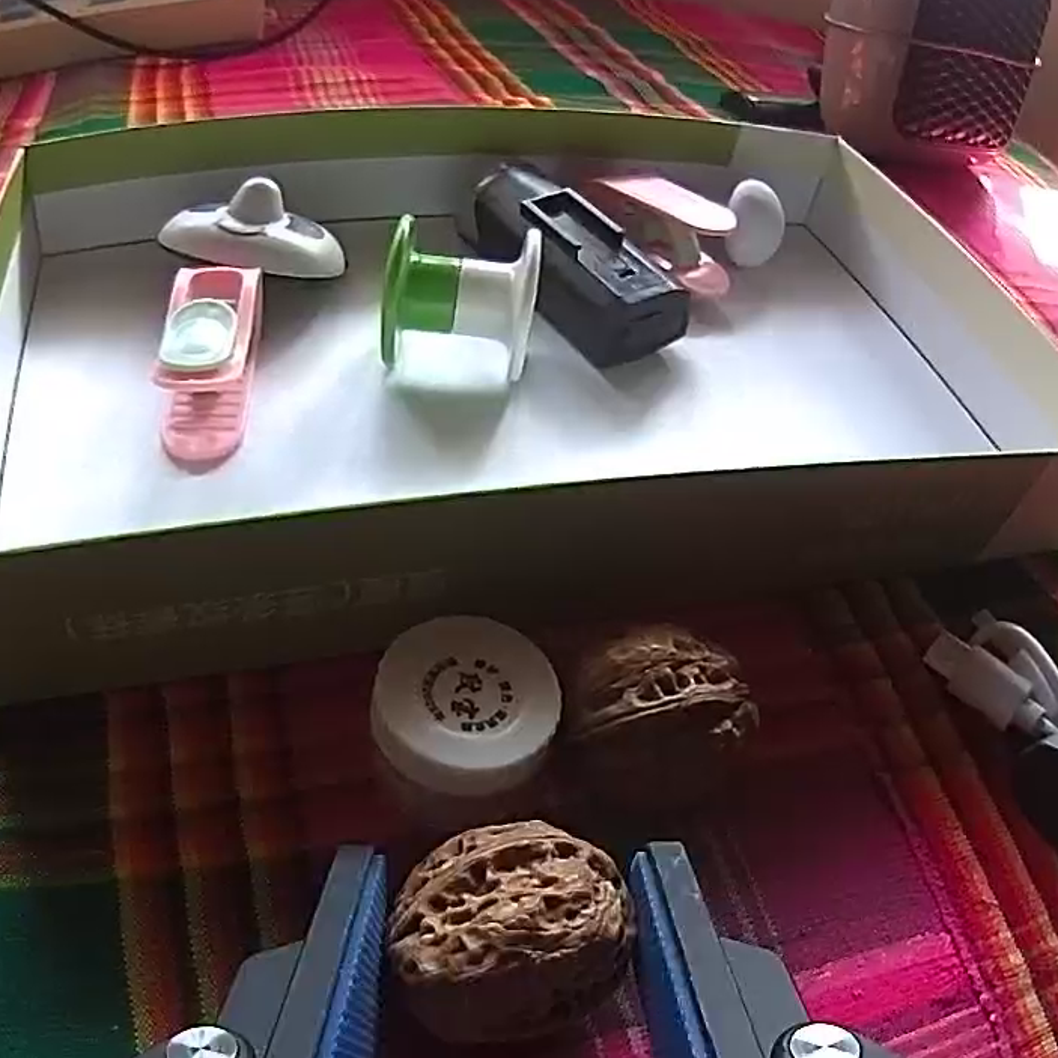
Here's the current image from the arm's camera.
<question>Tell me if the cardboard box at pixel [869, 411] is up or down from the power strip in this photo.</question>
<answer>Down</answer>
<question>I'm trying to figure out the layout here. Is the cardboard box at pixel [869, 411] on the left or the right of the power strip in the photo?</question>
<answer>Right</answer>
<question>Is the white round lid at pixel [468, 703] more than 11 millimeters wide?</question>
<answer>Yes</answer>
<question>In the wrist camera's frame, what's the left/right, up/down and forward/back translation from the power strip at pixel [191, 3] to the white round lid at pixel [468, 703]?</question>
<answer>130 millimeters right / 282 millimeters down / 187 millimeters back</answer>
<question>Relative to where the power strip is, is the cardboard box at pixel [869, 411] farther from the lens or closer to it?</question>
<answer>Closer</answer>
